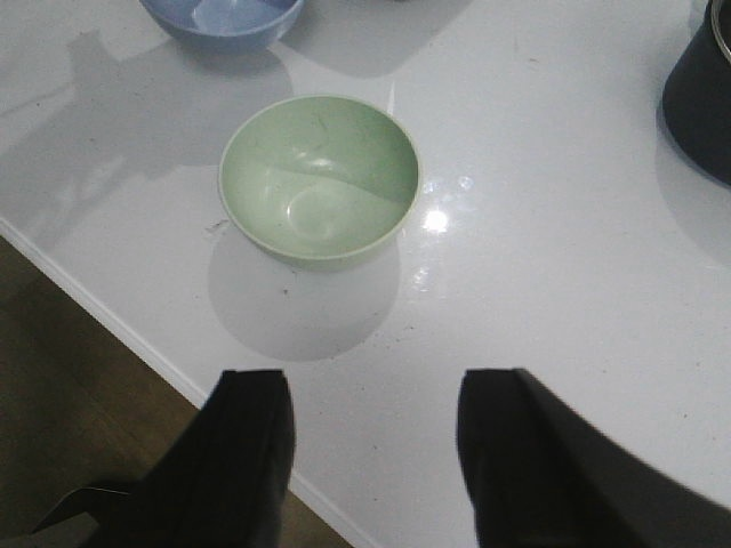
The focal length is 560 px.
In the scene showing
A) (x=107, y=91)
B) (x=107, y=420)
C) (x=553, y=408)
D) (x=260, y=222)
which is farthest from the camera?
(x=107, y=420)

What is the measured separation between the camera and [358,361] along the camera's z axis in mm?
373

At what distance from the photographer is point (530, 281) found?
0.40 metres

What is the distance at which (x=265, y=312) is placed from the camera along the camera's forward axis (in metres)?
0.39

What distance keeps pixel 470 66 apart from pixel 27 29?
39.8 cm

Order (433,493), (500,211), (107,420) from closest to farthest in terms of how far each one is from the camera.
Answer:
(433,493), (500,211), (107,420)

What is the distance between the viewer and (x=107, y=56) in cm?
49.6

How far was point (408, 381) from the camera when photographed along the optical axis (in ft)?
1.21

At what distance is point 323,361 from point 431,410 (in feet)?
0.25

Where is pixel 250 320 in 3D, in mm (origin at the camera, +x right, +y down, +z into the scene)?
(-76, 41, 385)

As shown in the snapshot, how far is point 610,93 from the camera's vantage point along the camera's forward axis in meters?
0.49

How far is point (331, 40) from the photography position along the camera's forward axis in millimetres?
513

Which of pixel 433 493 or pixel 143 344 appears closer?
pixel 433 493

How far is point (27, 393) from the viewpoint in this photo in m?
1.07

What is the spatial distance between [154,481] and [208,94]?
0.44m

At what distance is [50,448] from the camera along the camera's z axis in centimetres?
102.5

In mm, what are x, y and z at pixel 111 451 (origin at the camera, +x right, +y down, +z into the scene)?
(-453, 345, 1025)

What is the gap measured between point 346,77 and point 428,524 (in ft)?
1.17

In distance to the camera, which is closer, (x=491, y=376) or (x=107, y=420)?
(x=491, y=376)

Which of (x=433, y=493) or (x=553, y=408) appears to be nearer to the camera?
(x=553, y=408)

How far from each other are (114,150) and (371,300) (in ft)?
0.79

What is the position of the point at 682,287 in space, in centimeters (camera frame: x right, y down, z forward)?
(22.9, 1.9, 40.4)

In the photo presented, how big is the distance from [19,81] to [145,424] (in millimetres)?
735
